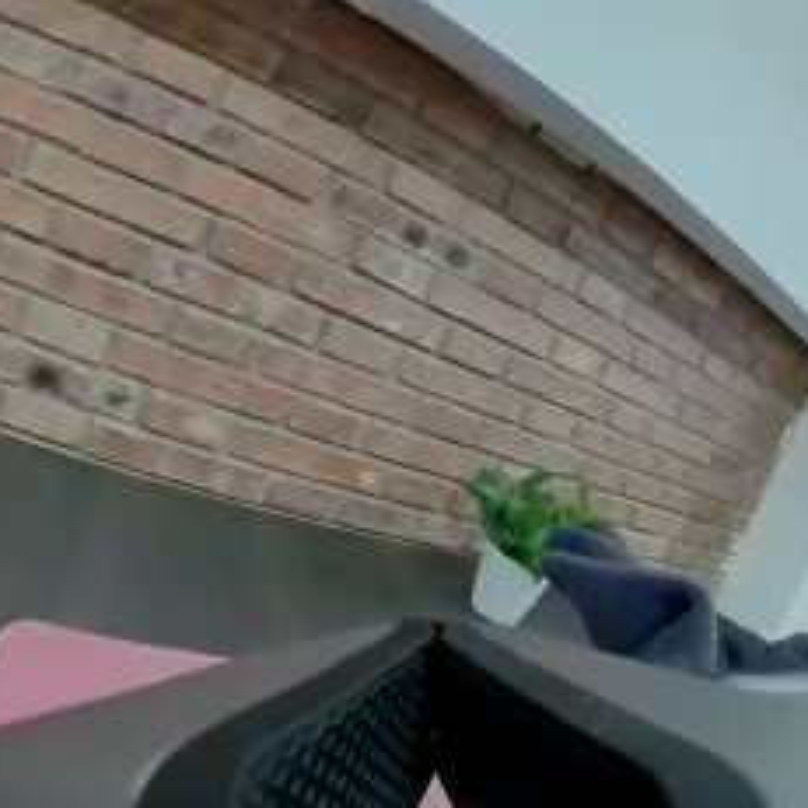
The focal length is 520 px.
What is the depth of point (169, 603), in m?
0.437
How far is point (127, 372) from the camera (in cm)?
61.2
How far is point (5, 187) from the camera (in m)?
0.506
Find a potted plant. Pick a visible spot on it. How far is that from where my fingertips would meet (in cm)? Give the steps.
Where the fingertips would meet: at (472, 615), depth ≈ 11.0 cm
Potted plant: at (519, 515), depth ≈ 69.8 cm
Forward = object depth - fingertip depth = 69.8 - 11.0 = 58.8 cm
Right of the fingertips ≈ 10.5 cm
Down from the fingertips ≈ 14.1 cm
Total distance = √(forward² + right² + down²) = √(58.8² + 10.5² + 14.1²) = 61.4 cm
